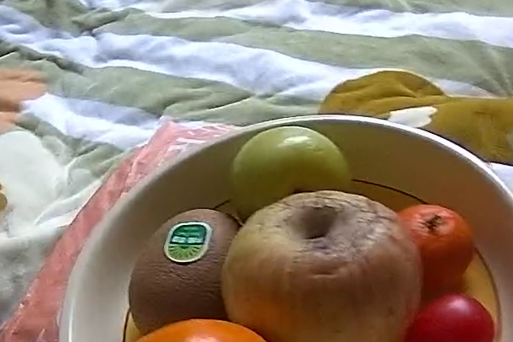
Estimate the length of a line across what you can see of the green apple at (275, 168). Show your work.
True span ≈ 4.9 cm
Edge pixels: (231, 181), (340, 150)
Span in pixels = √((340 − 231)² + (181 − 150)²) = 113 px
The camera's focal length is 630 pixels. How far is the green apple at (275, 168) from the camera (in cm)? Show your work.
Depth = focal length × true span / span in pixels = 630 × 4.9 / 113 = 27.3 cm
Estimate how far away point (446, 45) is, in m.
0.715
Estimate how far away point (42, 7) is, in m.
0.960
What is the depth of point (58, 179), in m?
0.694
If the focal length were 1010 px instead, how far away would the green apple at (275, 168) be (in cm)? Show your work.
Depth = focal length × true span / span in pixels = 1010 × 4.9 / 113 = 43.8 cm
